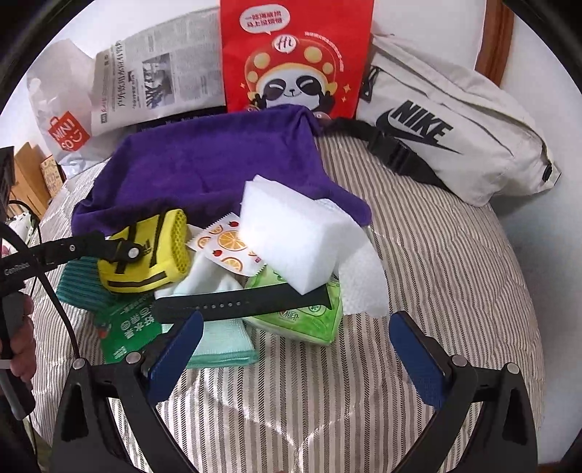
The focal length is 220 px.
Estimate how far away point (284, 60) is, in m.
0.258
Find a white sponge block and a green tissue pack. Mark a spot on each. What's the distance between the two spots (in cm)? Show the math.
White sponge block: pixel (286, 227), depth ≈ 14.3 cm
Green tissue pack: pixel (314, 324), depth ≈ 15.2 cm
Offset in the image plane ≈ 7.0 cm
Depth offset = 15.2 - 14.3 = 0.9 cm
Straight-line distance = √(offset in the image plane² + depth offset²) = √(7.0² + 0.9²) = 7.1 cm
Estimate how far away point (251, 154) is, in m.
0.292
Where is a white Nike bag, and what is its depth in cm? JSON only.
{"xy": [469, 130], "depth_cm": 20.4}
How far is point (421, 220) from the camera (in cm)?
24.5
